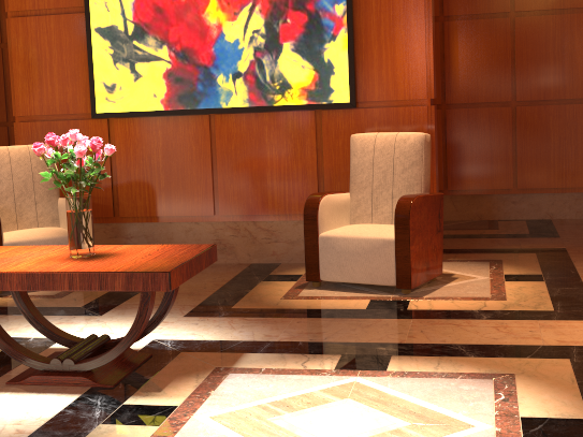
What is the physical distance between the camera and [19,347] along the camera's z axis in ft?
14.2

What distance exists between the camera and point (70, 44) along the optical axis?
23.4ft

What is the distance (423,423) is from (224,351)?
4.53 feet

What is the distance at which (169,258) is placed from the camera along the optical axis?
14.1 ft

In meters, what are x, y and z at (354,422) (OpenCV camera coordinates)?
(0.24, 0.77, 3.63)

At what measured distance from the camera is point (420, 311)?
17.6 ft

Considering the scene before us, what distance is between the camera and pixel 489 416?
3650 mm

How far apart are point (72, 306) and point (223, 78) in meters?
2.05

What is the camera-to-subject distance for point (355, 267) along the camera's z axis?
19.5ft

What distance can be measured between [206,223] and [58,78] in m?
1.59

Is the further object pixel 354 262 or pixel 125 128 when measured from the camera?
pixel 125 128

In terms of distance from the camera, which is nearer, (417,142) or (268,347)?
(268,347)

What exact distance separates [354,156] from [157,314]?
2295mm

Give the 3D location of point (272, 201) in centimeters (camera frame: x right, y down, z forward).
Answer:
(-14, -13, 699)

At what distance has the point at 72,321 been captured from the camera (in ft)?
17.9

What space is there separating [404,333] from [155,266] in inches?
58.4

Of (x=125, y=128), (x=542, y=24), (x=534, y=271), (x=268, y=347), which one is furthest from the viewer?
(x=542, y=24)

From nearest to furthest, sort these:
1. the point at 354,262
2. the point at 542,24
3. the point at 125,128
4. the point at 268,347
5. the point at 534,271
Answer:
the point at 268,347 < the point at 354,262 < the point at 534,271 < the point at 125,128 < the point at 542,24

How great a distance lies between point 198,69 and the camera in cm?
690

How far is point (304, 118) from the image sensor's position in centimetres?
686

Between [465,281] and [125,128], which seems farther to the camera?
[125,128]

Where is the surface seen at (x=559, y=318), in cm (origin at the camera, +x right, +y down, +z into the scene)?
(142, 53, 511)

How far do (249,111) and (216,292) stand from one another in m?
1.47
